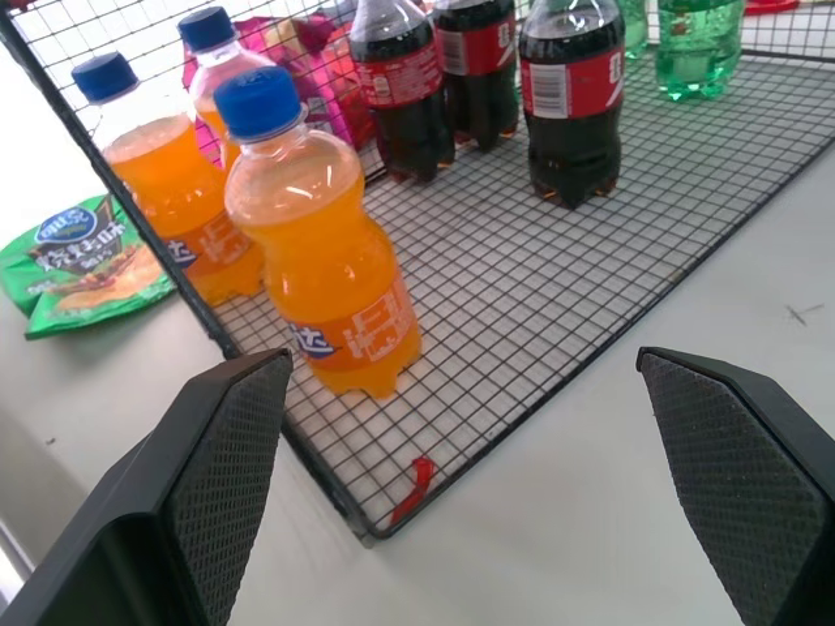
> Quick check: width of the blue cap at x=258, y=104 in centimetres? Tell me briefly.
About 2.7 centimetres.
